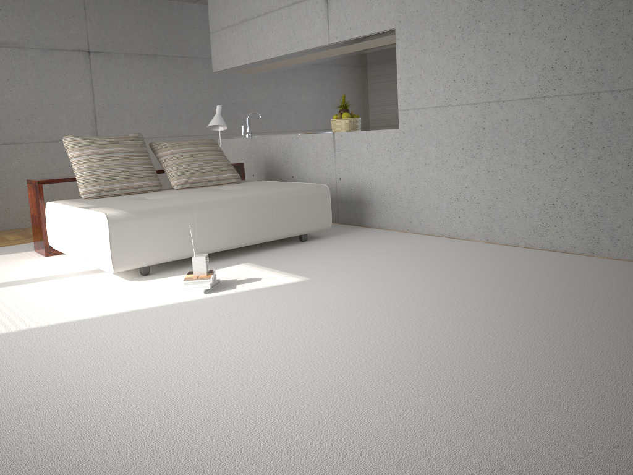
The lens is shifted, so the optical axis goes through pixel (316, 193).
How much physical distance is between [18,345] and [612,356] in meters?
2.83

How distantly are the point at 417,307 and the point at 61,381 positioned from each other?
182 cm

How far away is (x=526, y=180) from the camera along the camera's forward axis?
14.3 ft

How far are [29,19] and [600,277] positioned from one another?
7.15 metres

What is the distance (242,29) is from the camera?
281 inches

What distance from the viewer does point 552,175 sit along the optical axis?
165 inches

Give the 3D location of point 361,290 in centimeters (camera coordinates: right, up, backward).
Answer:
(28, -61, -346)

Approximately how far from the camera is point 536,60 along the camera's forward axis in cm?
418

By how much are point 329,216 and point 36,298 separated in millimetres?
2576

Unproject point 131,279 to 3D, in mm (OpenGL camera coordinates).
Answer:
(-1375, -639, -4058)

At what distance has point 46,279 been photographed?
13.8 ft

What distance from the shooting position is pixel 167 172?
18.3 ft

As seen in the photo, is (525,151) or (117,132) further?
(117,132)

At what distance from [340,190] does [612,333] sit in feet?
12.2

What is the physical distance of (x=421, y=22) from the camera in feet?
16.3

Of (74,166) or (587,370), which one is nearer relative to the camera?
(587,370)

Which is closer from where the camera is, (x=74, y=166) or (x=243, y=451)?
(x=243, y=451)

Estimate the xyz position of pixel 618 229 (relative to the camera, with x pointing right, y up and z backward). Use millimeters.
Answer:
(2135, -254, -3864)

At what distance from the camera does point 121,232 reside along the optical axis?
3.93m

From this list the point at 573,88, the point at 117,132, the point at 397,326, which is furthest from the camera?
the point at 117,132

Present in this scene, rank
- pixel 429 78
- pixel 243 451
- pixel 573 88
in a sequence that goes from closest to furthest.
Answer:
pixel 243 451 → pixel 573 88 → pixel 429 78

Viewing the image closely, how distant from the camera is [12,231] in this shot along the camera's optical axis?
6894 mm

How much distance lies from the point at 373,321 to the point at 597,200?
2132 mm
